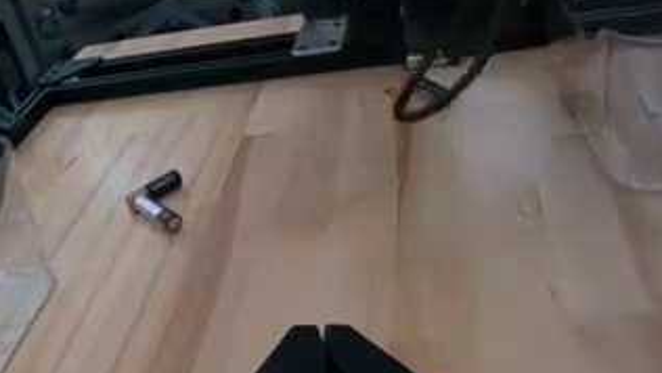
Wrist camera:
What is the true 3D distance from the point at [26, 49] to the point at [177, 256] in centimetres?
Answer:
312.1 centimeters.
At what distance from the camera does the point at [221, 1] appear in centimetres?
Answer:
334.3 centimeters.
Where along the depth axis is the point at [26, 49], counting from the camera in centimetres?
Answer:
318.5 centimeters.
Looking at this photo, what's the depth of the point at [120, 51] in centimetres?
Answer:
82.2 centimeters.
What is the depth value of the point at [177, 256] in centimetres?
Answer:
47.2 centimeters.
